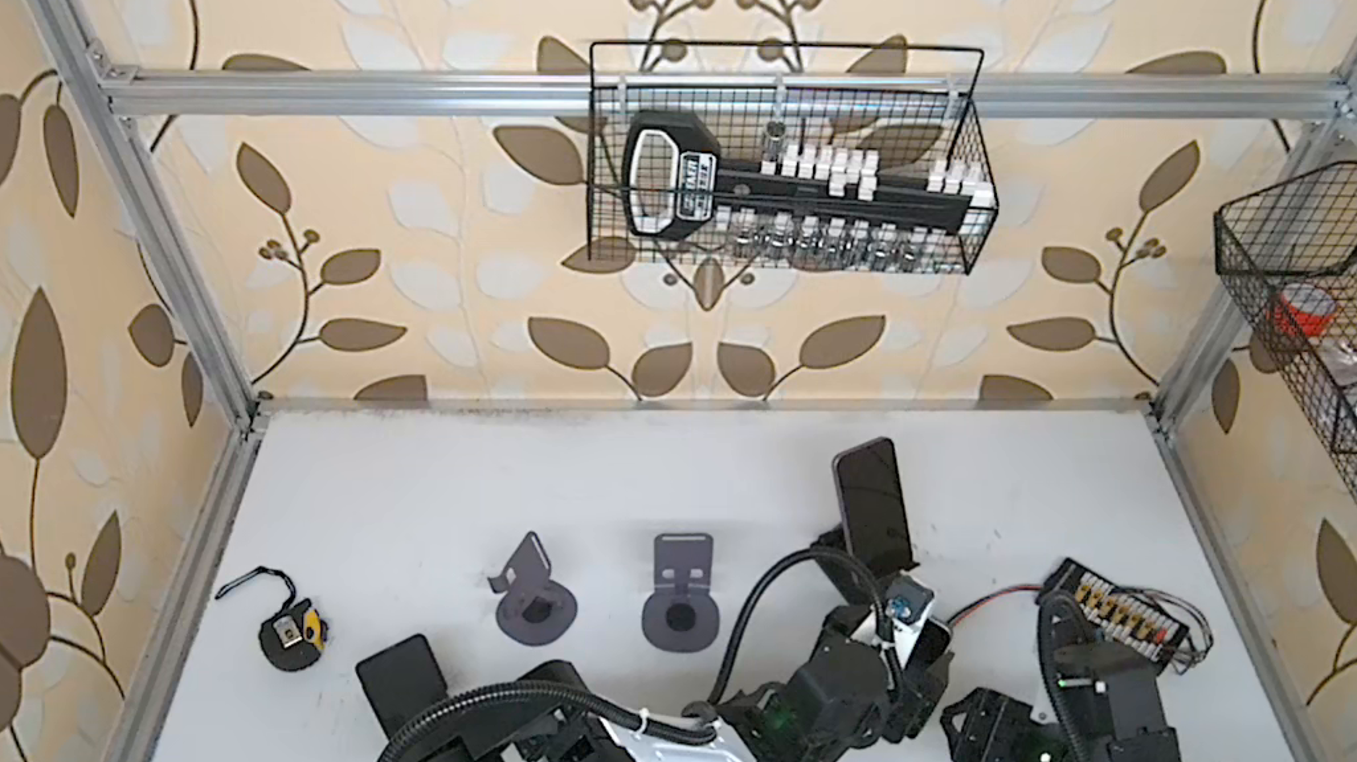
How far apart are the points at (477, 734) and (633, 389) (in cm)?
76.2
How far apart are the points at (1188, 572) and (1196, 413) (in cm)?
26.3
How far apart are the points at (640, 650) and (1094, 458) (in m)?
0.62
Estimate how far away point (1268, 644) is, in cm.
106.2
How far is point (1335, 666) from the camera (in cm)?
98.1
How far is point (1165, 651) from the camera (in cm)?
98.6
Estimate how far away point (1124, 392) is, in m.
1.26
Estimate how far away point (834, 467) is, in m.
0.96
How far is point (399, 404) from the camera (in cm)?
125.6
